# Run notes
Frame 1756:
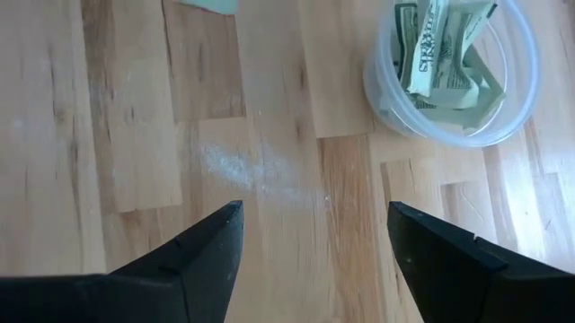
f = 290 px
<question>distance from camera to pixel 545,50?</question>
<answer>Approx. 9.7 inches</answer>
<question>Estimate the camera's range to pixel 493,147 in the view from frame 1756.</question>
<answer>Approx. 8.9 inches</answer>
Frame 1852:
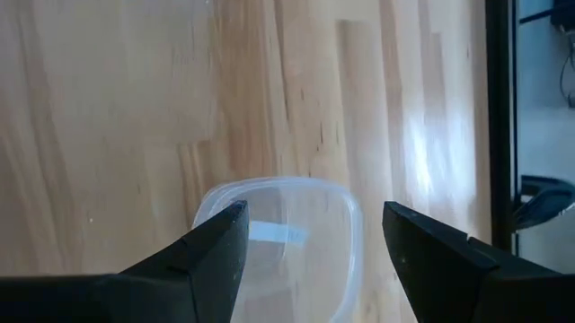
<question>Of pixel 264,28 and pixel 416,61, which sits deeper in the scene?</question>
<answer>Pixel 416,61</answer>
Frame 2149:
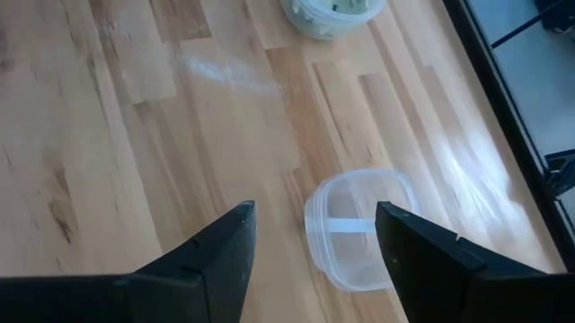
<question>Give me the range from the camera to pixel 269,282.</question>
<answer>Approx. 9.0 inches</answer>
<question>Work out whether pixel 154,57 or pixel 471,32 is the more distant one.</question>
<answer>Pixel 471,32</answer>
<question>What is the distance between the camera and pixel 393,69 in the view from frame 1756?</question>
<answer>Approx. 6.0 inches</answer>
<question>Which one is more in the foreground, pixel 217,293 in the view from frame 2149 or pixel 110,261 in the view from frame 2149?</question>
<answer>Pixel 217,293 in the view from frame 2149</answer>
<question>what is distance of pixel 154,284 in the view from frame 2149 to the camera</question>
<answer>Approx. 1.6 inches</answer>
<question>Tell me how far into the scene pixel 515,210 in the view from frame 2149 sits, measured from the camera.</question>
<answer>Approx. 13.4 inches</answer>
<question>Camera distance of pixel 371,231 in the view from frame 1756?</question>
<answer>Approx. 7.8 inches</answer>
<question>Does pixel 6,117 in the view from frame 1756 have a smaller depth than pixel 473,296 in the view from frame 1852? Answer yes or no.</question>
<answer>No</answer>
